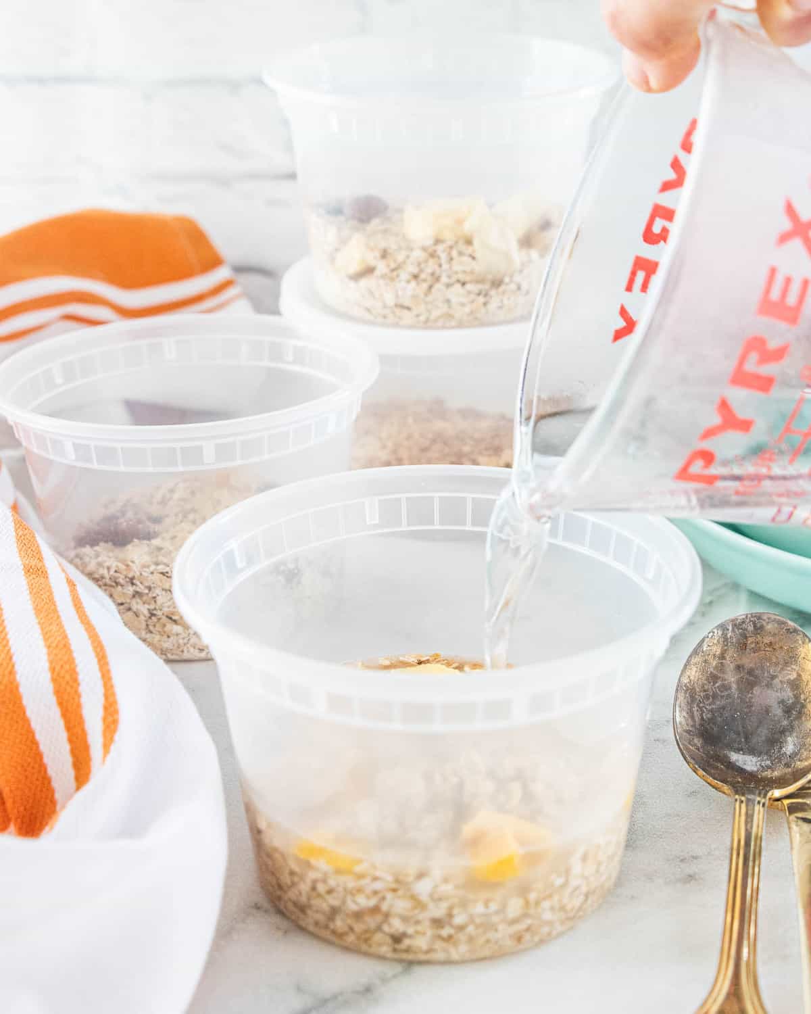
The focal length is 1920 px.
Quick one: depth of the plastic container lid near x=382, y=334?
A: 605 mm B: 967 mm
A
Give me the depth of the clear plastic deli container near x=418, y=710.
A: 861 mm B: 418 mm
B
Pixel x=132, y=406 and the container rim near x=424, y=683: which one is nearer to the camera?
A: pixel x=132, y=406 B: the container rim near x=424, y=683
B
